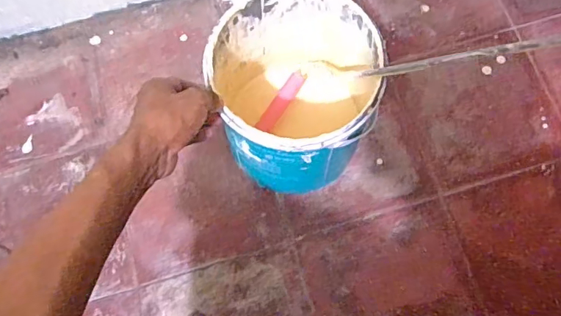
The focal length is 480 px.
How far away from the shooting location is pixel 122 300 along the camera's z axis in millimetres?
596

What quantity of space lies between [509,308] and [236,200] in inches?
14.56

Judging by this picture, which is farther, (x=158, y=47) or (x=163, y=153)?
(x=158, y=47)

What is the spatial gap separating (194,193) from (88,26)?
31.9cm

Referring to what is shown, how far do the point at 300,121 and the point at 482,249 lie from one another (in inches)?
11.29

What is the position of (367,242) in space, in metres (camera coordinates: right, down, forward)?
(0.113, 0.109, 0.613)

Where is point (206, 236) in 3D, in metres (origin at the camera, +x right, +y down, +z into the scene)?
(-0.095, 0.101, 0.616)

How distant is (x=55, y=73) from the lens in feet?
2.34

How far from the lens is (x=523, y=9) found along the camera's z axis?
0.72 m

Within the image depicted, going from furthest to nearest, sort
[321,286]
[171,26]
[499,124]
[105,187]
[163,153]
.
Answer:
[171,26]
[499,124]
[321,286]
[163,153]
[105,187]

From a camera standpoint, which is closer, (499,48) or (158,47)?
(499,48)

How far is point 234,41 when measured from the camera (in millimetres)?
548

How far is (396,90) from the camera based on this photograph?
68.5cm

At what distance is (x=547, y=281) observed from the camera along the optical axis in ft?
1.97

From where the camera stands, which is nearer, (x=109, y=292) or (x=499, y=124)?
(x=109, y=292)

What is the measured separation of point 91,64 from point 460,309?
612 millimetres

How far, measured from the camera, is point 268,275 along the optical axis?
0.60 metres

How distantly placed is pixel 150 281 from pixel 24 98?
1.082 feet

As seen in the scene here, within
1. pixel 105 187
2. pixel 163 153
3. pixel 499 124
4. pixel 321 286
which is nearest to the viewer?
pixel 105 187

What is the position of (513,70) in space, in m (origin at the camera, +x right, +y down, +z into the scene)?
(0.340, -0.128, 0.693)

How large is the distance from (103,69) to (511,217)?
1.996 ft

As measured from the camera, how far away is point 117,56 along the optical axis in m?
0.71

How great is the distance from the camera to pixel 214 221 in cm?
62.1
